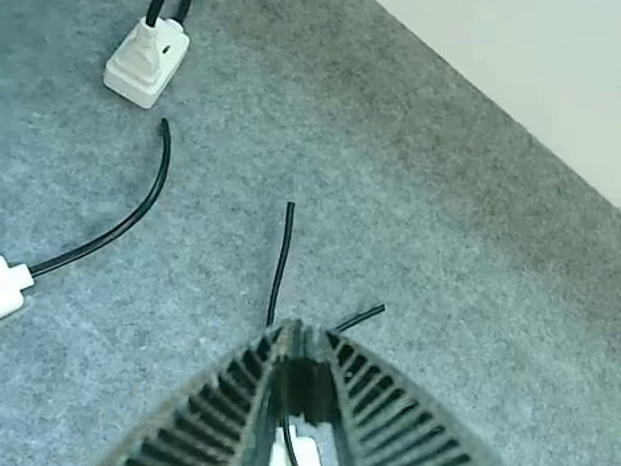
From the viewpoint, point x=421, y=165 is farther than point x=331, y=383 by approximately 29.9 centimeters.
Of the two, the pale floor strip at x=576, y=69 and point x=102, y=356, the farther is the pale floor strip at x=576, y=69.
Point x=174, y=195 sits 35.3 centimeters from the camera.
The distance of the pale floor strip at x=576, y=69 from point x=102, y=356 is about 33.0 centimeters.
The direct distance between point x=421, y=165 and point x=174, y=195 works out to 16.7 centimeters.
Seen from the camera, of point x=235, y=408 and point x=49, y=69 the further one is point x=49, y=69.
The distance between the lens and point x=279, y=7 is 41.1 centimeters.
